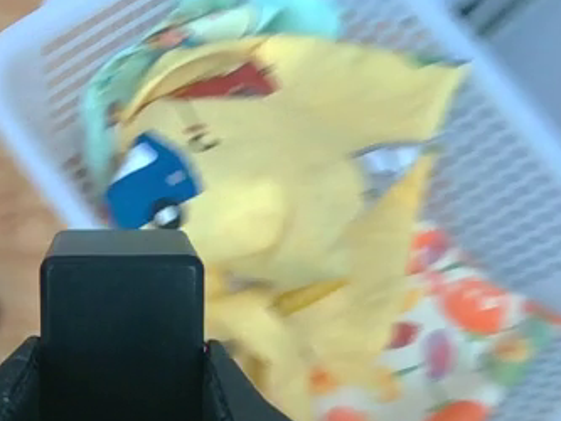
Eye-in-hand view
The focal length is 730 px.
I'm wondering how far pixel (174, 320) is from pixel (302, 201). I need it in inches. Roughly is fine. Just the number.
9
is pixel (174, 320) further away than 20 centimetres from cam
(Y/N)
N
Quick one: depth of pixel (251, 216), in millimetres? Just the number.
348
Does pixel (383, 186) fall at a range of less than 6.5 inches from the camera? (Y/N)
N
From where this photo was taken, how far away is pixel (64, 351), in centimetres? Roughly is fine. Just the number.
12
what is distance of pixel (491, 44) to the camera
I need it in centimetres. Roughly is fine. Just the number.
63
